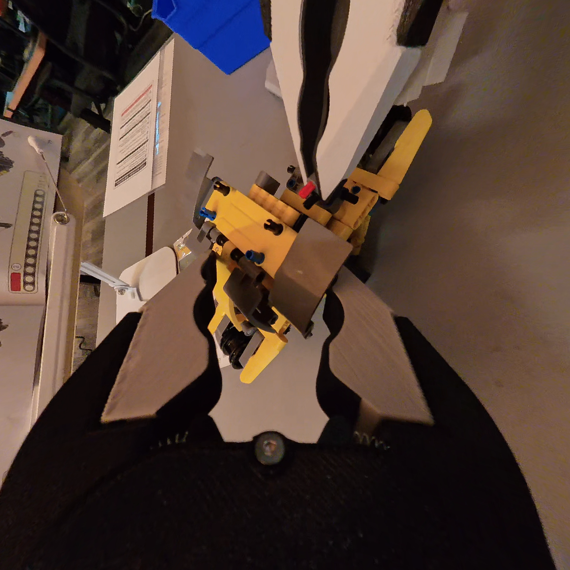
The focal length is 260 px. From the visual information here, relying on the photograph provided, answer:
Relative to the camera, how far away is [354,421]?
0.069m

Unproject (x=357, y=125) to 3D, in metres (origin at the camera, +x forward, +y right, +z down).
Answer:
(0.100, 0.027, -0.061)

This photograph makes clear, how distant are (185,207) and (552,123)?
0.370 metres

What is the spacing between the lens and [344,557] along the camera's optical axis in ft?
0.132

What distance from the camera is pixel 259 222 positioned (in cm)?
12.9

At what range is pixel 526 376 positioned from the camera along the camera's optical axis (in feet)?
0.530

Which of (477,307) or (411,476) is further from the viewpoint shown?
(477,307)

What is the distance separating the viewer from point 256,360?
16.8 centimetres

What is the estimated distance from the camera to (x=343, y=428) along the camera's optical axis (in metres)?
0.059

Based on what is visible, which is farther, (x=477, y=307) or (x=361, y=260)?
(x=361, y=260)

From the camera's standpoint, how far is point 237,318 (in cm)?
15.4

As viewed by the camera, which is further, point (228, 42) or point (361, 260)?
point (228, 42)

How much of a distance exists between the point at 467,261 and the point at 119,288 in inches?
16.93

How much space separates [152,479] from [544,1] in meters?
0.324

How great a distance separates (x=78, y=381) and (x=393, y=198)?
0.227 metres

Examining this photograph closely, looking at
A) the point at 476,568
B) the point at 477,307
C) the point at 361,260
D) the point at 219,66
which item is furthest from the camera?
the point at 219,66

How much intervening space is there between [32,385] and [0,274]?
0.312 feet

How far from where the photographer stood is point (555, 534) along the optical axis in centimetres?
14.8

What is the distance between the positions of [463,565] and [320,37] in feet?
0.504

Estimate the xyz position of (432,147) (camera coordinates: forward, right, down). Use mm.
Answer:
(205, 113, -106)

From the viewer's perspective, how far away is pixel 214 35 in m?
0.297

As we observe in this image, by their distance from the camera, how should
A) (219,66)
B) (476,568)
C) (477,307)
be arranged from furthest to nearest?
(219,66), (477,307), (476,568)

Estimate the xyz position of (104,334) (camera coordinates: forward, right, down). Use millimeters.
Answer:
(457, -324, 89)
